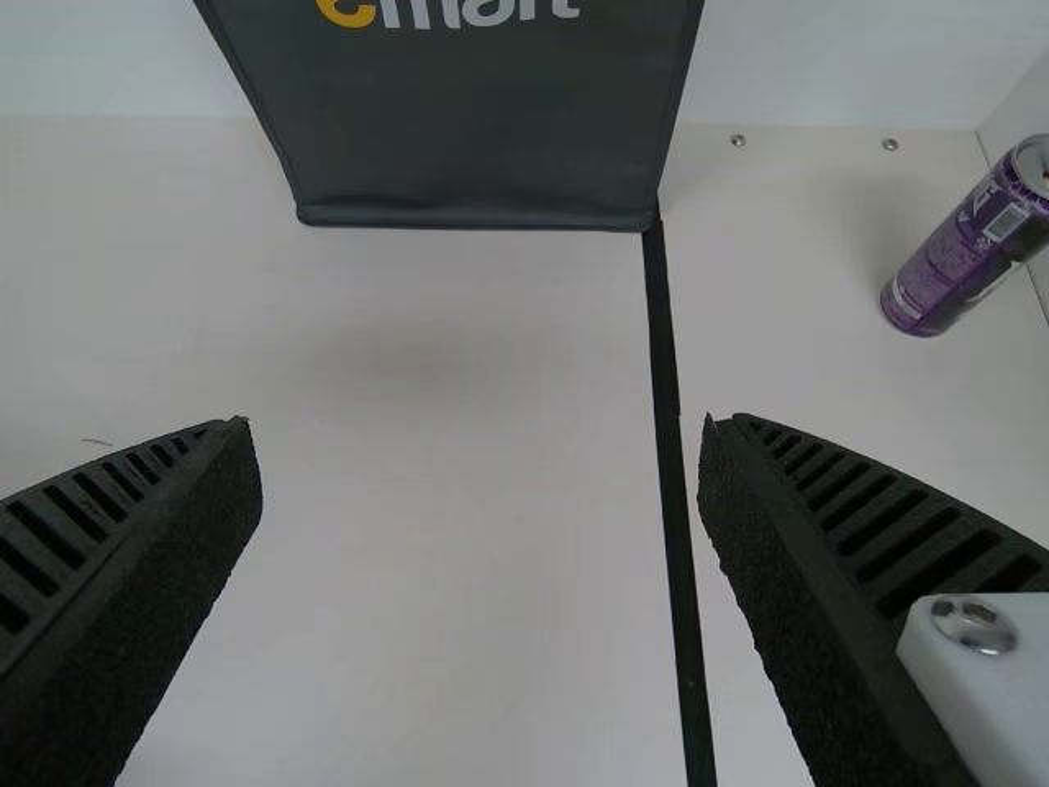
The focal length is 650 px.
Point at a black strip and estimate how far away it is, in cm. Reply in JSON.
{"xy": [667, 427], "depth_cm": 46.9}
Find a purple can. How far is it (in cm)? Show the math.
Position in the image: (959, 256)
Opposite edges: (950, 212), (1014, 269)
Apparent size = sqrt((1014 - 950)^2 + (269 - 212)^2) = 86 px
Actual size: about 5.4 cm
Distance = focal length * actual size / apparent size = 650 * 5.4 / 86 = 40.8 cm
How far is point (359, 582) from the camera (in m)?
0.420
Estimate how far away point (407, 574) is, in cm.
42.3
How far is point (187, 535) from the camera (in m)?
0.089
